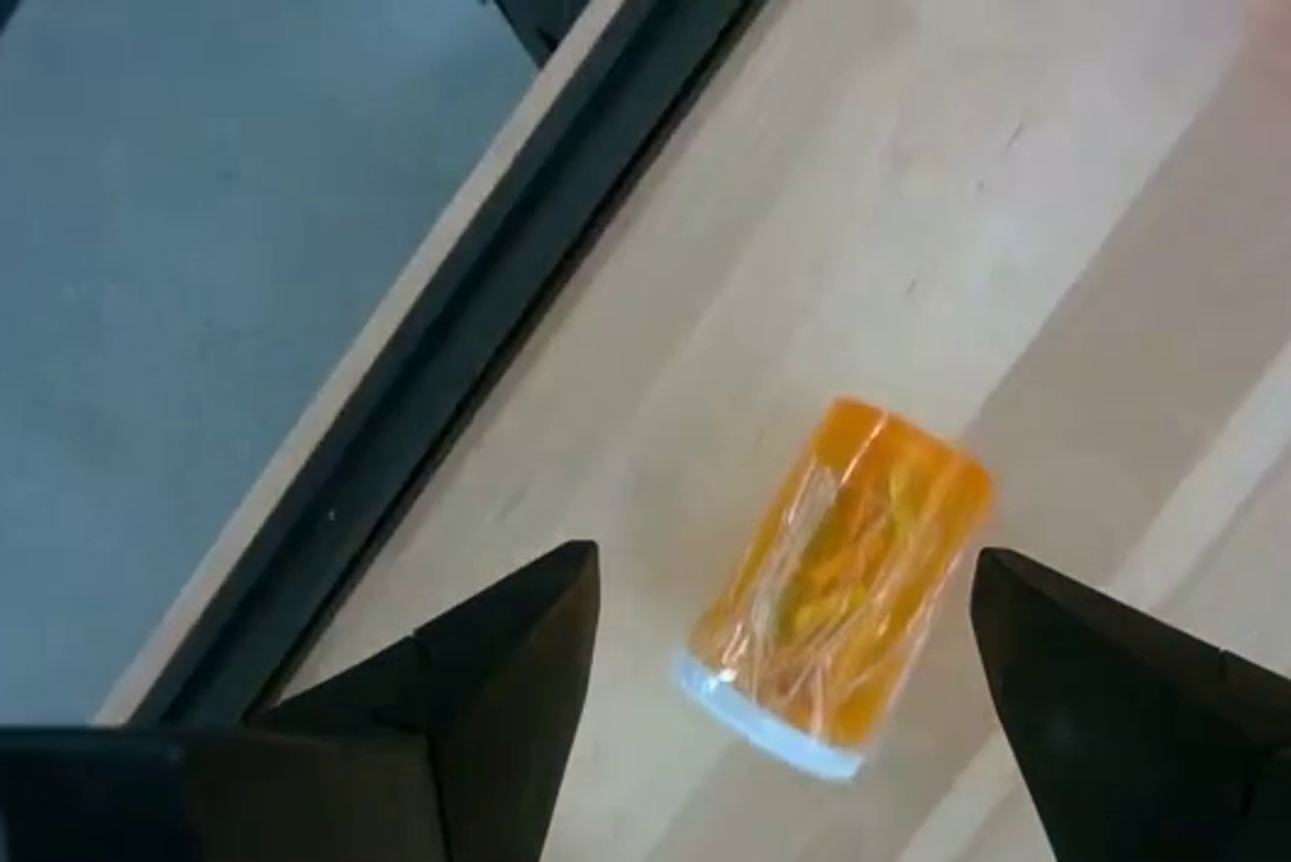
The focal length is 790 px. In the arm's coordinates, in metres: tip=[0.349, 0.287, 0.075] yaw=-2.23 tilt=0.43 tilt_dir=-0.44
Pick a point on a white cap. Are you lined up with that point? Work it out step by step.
White cap: pixel (826, 760)
Going straight down, the gripper lands at: (793, 562)
Gap right in the picture ~ 0.005 m
Gap up in the picture ~ -0.038 m
Picture right, in the arm's axes = (cos(yaw), sin(yaw)) = (cos(-2.23), sin(-2.23)) = (-0.612, -0.790)
Picture up, in the arm's axes = (-sin(yaw), cos(yaw)) = (0.790, -0.612)
Move = gap right * picture right + gap up * picture up = 0.005 * (-0.612, -0.790) + (-0.038) * (0.790, -0.612) = (-0.033, 0.019) m
Goal = tip + move = (0.349, 0.287) + (-0.033, 0.019) = (0.316, 0.306) m
Length of the move = sqrt((-0.033)**2 + 0.019**2) = 0.038 m
Lined up (within 0.02 m)? 0.038 >= 0.02, so no
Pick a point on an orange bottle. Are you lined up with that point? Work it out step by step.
Orange bottle: pixel (811, 633)
Going straight down, the gripper lands at: (793, 562)
Gap right in the picture ~ 0.003 m
Gap up in the picture ~ -0.014 m
Picture right, in the arm's axes = (cos(yaw), sin(yaw)) = (cos(-2.23), sin(-2.23)) = (-0.612, -0.790)
Picture up, in the arm's axes = (-sin(yaw), cos(yaw)) = (0.790, -0.612)
Move = gap right * picture right + gap up * picture up = 0.003 * (-0.612, -0.790) + (-0.014) * (0.790, -0.612) = (-0.013, 0.006) m
Goal = tip + move = (0.349, 0.287) + (-0.013, 0.006) = (0.336, 0.293) m
Length of the move = sqrt((-0.013)**2 + 0.006**2) = 0.014 m
Lined up (within 0.02 m)? 0.014 < 0.02, so yes
